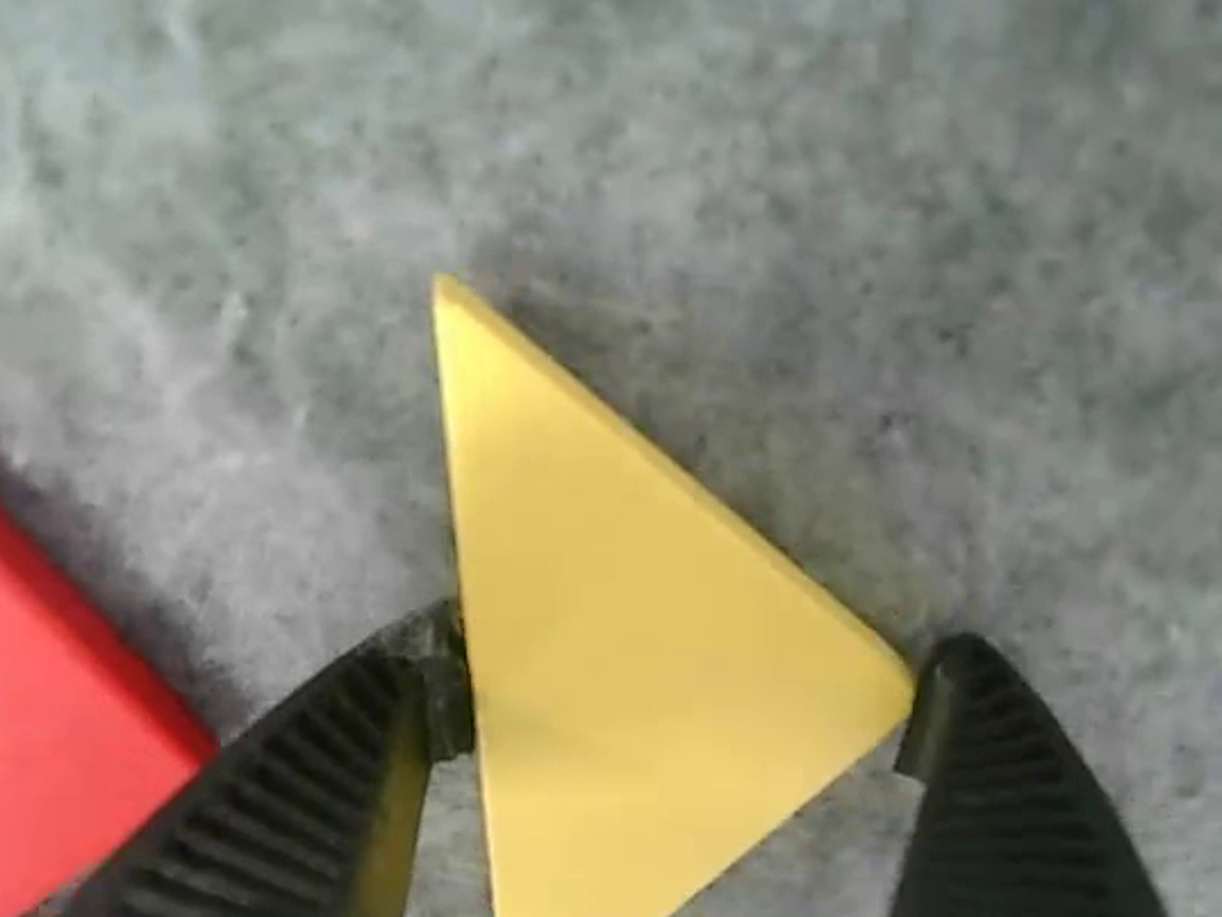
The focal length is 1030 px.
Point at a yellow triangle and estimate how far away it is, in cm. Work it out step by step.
Pixel: (672, 688)
Edges: (469, 649), (848, 611)
Size in the image = sqrt((848 - 469)**2 + (649 - 611)**2) = 381 px
Actual size ~ 3.9 cm
Distance = focal length * actual size / size in the image = 1030 * 3.9 / 381 = 10.5 cm
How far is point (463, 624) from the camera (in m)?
0.111
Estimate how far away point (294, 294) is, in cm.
9.9
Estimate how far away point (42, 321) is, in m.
0.101
